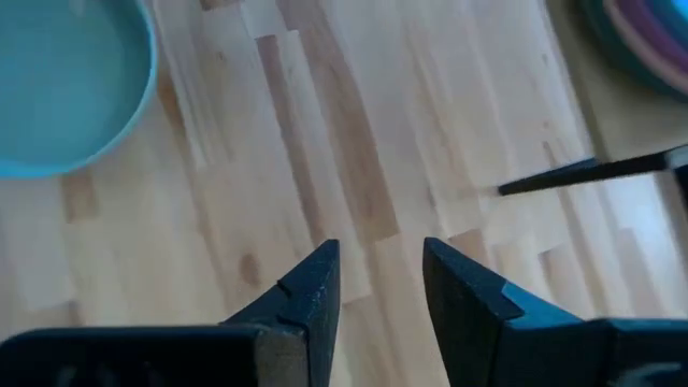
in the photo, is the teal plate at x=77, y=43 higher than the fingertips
yes

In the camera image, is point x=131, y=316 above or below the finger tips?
below

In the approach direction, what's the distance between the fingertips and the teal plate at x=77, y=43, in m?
0.261 m

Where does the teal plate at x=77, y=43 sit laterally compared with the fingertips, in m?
left 0.270 m

